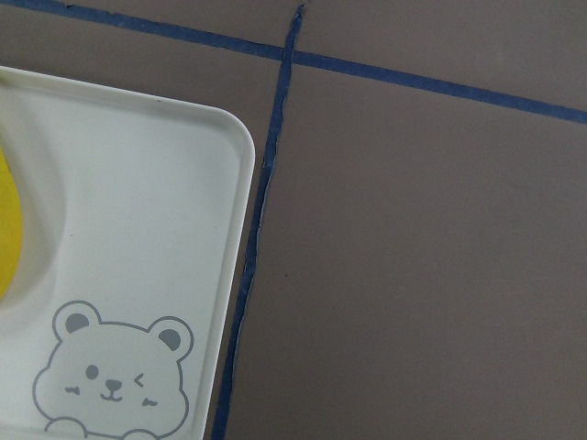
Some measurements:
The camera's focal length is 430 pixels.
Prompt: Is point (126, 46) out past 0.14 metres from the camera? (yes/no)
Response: yes

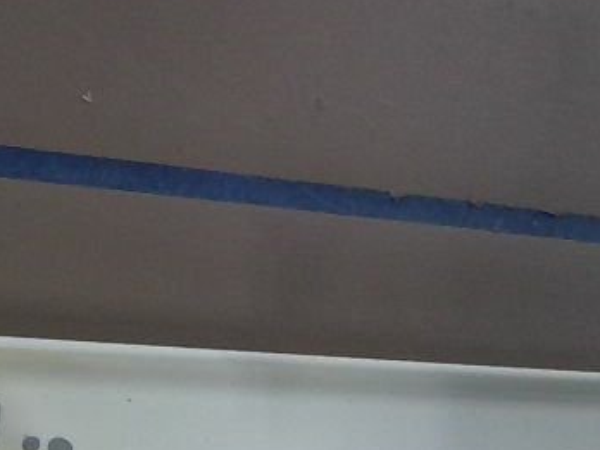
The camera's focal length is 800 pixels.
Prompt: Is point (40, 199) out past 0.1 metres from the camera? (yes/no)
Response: yes

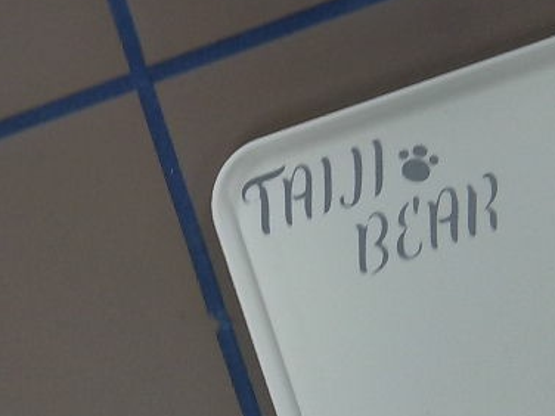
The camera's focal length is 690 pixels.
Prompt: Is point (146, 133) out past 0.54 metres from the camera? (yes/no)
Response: no

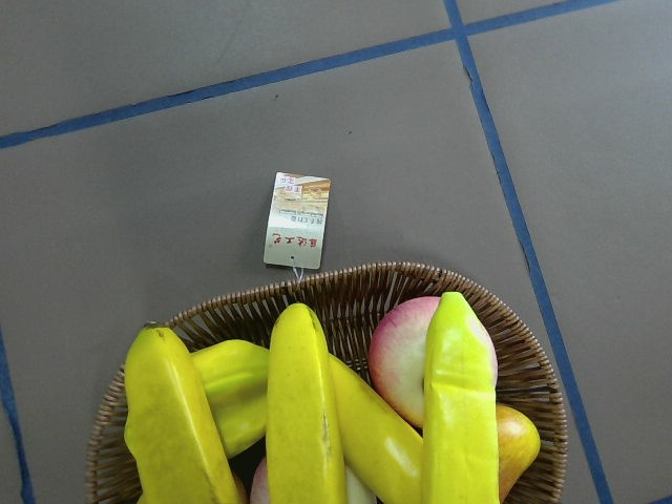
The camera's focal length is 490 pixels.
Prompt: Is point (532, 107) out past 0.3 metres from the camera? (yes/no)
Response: yes

